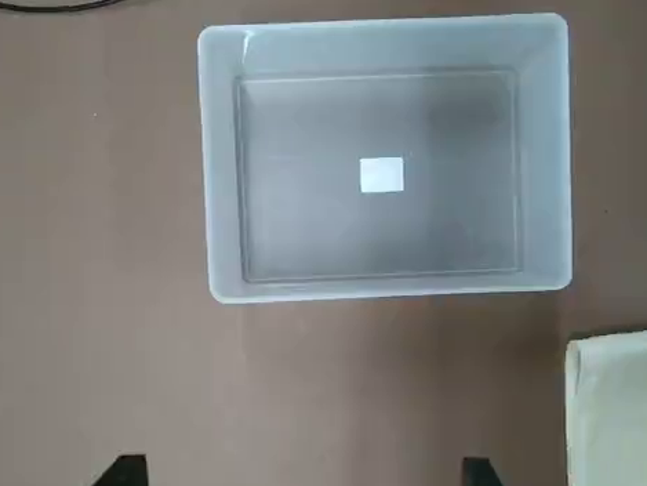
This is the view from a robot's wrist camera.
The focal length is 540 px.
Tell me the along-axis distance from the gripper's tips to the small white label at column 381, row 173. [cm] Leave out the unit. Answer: 42.9
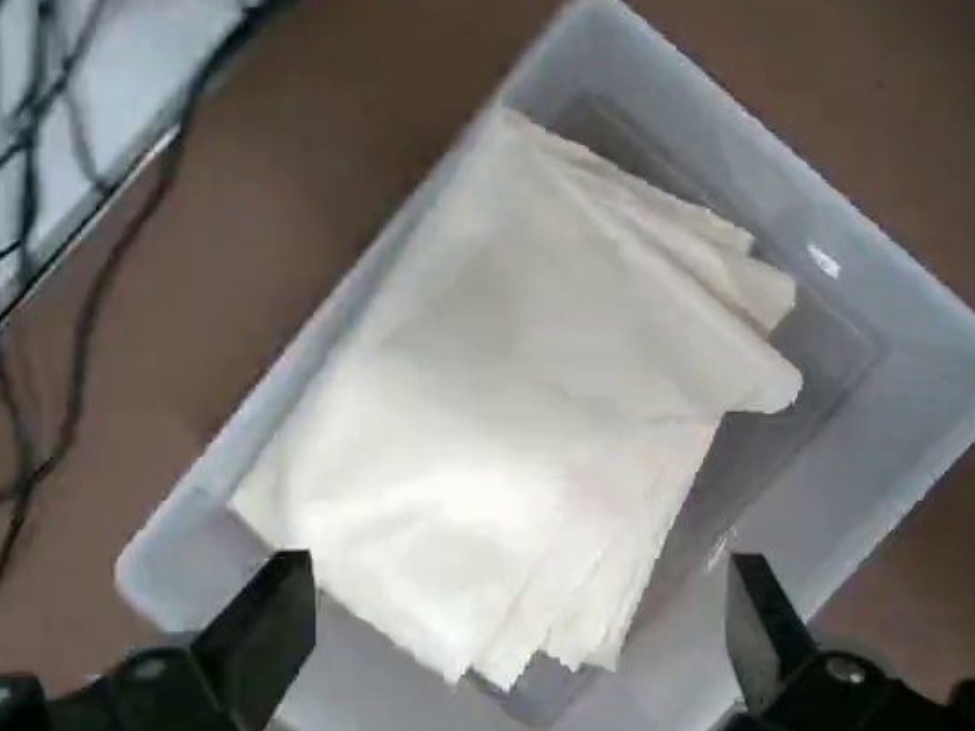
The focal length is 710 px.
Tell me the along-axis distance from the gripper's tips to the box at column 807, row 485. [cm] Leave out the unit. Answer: 21.0
